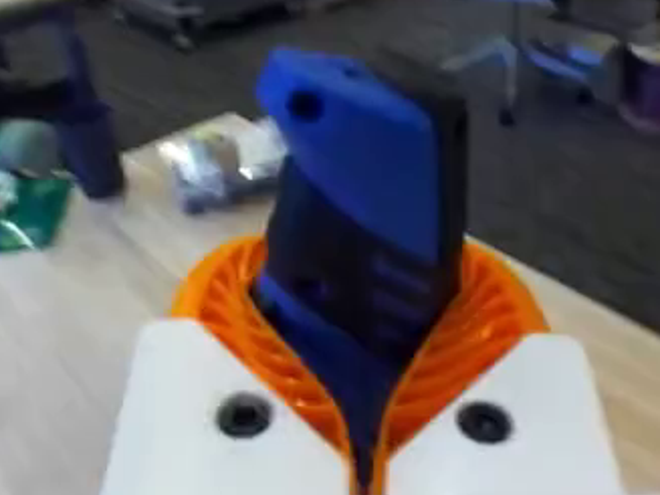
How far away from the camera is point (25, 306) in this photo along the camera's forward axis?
77.1 centimetres

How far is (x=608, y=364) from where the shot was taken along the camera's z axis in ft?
2.079

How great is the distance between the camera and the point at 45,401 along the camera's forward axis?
25.71 inches

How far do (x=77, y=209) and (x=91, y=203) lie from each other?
0.019 meters

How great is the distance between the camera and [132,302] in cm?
76.3

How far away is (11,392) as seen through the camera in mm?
664

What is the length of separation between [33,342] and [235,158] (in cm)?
33.9

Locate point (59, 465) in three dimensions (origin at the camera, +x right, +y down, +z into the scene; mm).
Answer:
(-213, 172, 590)

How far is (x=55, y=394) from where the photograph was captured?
65.7 centimetres

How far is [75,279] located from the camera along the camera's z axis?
80.3 centimetres

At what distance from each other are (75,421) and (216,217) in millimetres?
330

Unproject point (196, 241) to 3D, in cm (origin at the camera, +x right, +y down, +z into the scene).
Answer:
(-15.3, -0.7, 85.1)

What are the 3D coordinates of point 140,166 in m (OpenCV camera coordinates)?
(-0.262, -0.112, 1.020)

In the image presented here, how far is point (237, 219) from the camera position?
2.895 feet

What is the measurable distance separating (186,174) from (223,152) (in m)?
0.056

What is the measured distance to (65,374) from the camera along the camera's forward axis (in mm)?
679

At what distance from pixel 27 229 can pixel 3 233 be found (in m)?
0.030
